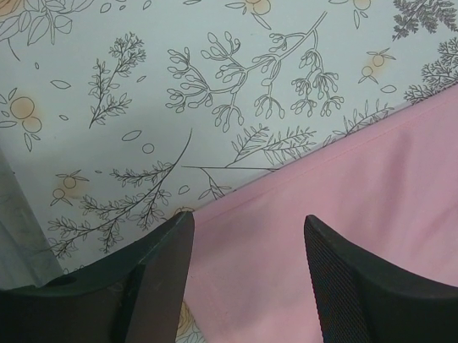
Along the tool axis, the pink cloth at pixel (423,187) sits beyond the tool tip by 4.4 cm.
Relative to my fingers, the pink cloth is on my right.
